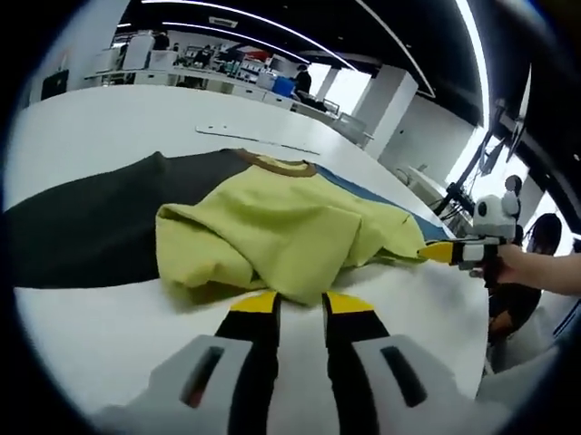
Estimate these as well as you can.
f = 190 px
| lens-to-spot at pixel column 212, row 63 distance | 368.2 cm |
| farthest of the spot at pixel column 271, row 85 and the spot at pixel column 189, row 116 | The spot at pixel column 271, row 85 |
| nearer item, the spot at pixel column 382, row 103 vs the spot at pixel column 186, row 224 | The spot at pixel column 186, row 224 |
| the spot at pixel column 293, row 375 observed depth | 8.1 cm |
| camera-to-spot at pixel column 411, row 256 distance | 21.8 cm |
| the spot at pixel column 271, row 85 to the spot at pixel column 189, row 116 straight line | 240.8 cm |
